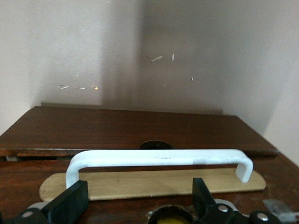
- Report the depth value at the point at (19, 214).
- Approximately 0.105 metres.
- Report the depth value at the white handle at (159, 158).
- Approximately 0.145 metres.
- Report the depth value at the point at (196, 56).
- Approximately 0.274 metres.
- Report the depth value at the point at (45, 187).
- Approximately 0.144 metres.
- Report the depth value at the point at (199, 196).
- Approximately 0.123 metres.
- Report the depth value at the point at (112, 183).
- Approximately 0.154 metres.
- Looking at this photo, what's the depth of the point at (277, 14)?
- 0.266 metres.
